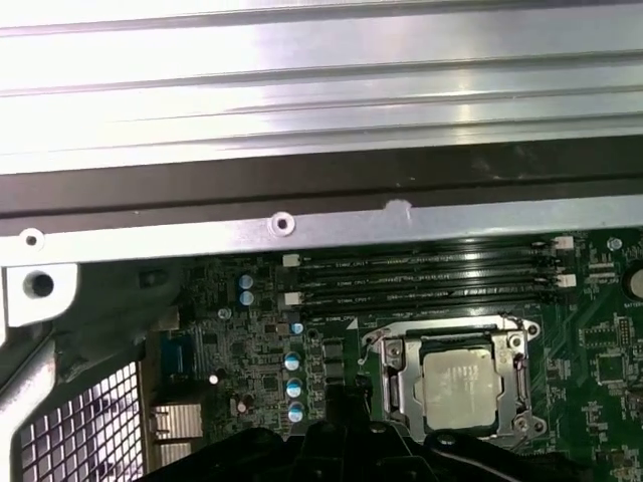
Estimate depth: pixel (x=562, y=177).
about 7.9 centimetres
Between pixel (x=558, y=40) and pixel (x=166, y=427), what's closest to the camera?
pixel (x=166, y=427)
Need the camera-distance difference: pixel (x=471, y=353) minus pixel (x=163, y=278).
about 6.3 centimetres
